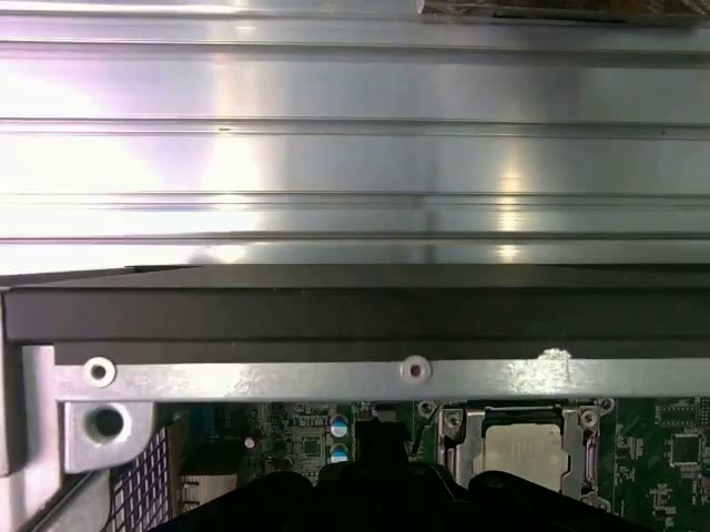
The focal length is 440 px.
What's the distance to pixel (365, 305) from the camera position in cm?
Approximately 7.5 cm.
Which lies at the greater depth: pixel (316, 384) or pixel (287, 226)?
Pixel (287, 226).
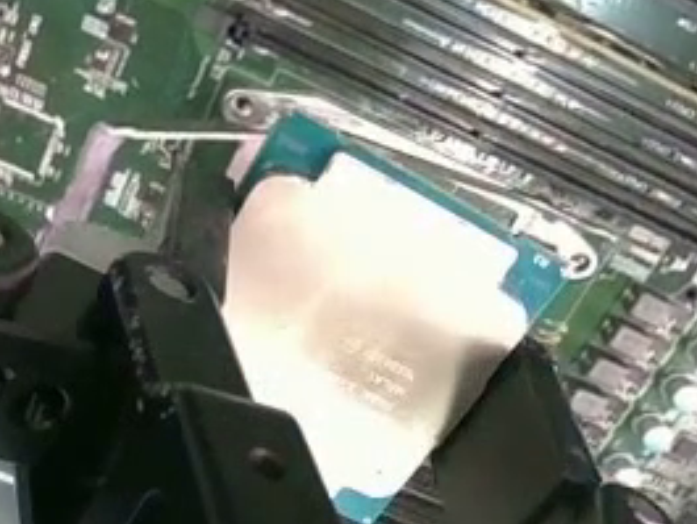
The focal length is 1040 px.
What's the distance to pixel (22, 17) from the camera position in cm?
Approximately 24.2 cm.
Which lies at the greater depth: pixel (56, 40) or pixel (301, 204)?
Pixel (56, 40).
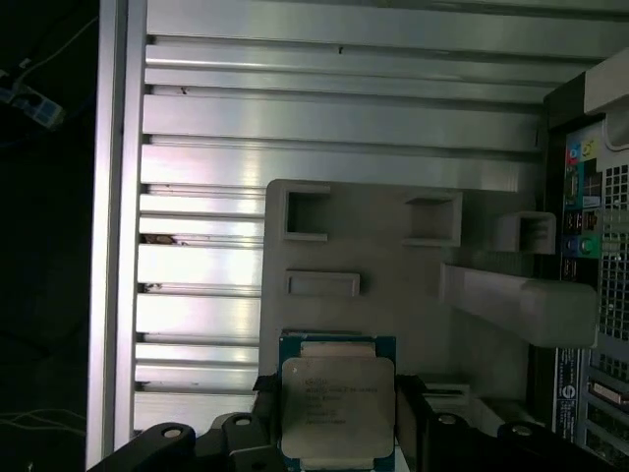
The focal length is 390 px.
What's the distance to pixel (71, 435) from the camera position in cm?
Approximately 111.3 cm.
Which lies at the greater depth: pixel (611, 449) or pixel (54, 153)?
Pixel (54, 153).
